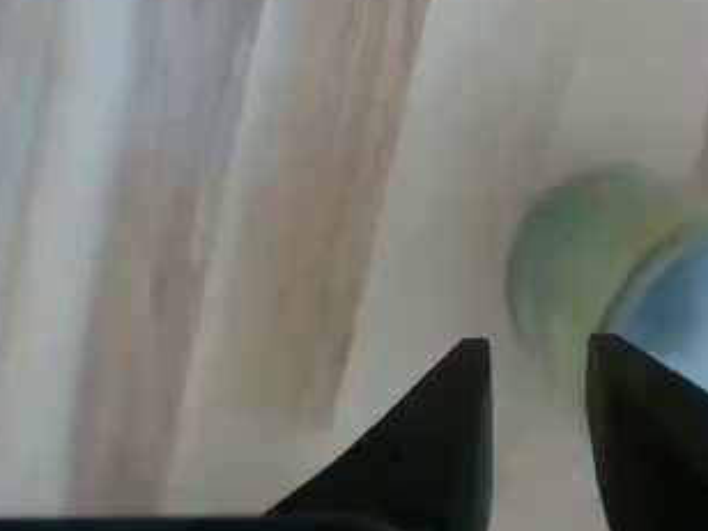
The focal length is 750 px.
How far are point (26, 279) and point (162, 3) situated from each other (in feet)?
0.272

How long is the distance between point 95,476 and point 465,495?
187 mm

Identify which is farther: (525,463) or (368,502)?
(525,463)

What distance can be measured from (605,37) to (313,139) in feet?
0.287

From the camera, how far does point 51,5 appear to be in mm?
203

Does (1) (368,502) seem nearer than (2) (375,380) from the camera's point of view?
Yes

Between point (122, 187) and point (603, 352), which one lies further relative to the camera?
point (122, 187)

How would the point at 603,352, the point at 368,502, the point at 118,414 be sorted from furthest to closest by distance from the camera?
the point at 118,414, the point at 603,352, the point at 368,502

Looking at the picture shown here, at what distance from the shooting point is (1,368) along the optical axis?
22.2 centimetres

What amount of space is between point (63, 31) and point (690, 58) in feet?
0.565

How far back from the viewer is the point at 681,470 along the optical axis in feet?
0.216

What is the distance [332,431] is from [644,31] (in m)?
0.148

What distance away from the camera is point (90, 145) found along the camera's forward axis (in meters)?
0.210

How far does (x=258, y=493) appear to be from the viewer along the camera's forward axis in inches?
9.01

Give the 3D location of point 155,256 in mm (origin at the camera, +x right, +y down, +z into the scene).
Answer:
(-53, -3, 216)

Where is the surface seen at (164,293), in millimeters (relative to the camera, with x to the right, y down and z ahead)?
(-51, 7, 218)

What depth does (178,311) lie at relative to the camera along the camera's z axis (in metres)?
0.218

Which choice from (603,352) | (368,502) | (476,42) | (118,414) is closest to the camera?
(368,502)

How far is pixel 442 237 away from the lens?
214 millimetres

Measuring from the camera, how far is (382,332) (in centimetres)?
21.9

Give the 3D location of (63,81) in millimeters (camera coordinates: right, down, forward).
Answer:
(-75, -48, 207)

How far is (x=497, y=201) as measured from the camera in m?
0.211

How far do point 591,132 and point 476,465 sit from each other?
158mm
